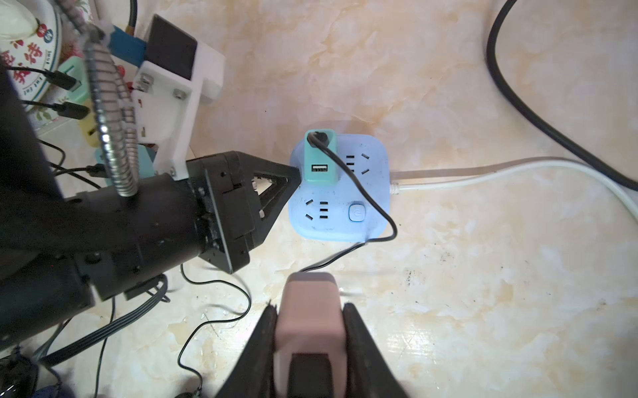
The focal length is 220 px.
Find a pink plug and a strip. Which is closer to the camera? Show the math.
Pink plug: pixel (308, 330), depth ≈ 7.8 cm
Strip: pixel (345, 206), depth ≈ 21.6 cm
Depths: 7.8 < 21.6
Closer: pink plug
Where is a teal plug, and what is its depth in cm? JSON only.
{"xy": [319, 158], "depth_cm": 17.5}
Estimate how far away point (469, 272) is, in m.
0.224
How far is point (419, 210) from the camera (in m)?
0.234
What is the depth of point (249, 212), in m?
0.151
